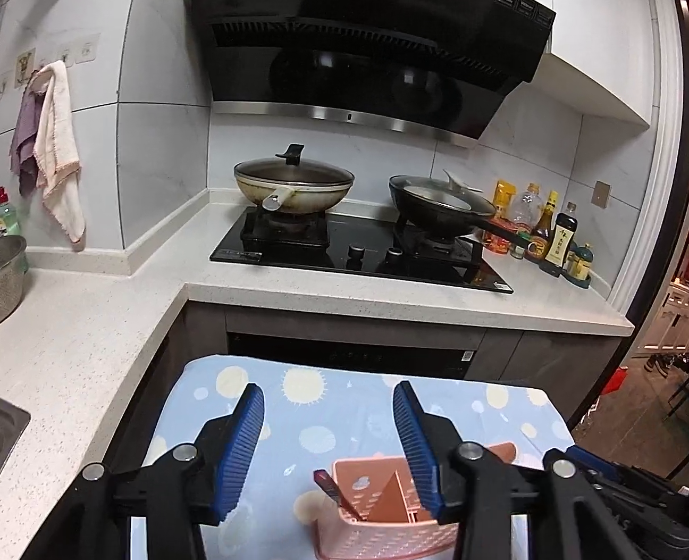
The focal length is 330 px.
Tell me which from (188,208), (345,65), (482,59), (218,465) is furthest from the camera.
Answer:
(188,208)

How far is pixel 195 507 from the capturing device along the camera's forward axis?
0.057m

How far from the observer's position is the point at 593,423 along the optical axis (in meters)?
1.415

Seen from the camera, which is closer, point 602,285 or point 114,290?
point 114,290

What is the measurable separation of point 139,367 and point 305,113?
88.5 centimetres

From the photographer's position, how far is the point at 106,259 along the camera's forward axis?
0.552 m

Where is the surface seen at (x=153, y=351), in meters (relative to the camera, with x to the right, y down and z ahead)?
(-0.305, 0.112, 0.452)

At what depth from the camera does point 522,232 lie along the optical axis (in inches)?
42.50

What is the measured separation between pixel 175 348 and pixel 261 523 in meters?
0.387

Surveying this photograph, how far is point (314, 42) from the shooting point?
2.350 ft

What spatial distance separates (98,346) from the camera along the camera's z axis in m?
0.388

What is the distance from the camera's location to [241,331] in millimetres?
669

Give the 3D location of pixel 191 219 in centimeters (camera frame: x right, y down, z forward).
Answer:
(-46.8, -19.2, 91.9)

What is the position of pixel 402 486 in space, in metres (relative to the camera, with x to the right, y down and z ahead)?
(0.060, 0.200, 0.270)

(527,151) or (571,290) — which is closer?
(571,290)

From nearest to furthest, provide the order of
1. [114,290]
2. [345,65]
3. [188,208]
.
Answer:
[114,290]
[345,65]
[188,208]

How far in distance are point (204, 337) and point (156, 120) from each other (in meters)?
0.521

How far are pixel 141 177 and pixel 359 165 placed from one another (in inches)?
28.57

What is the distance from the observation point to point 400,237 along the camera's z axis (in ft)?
3.225

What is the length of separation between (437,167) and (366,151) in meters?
0.267

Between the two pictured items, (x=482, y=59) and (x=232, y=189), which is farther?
(x=232, y=189)

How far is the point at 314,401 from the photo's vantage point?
460 millimetres

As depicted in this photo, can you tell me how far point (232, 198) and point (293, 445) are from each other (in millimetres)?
943
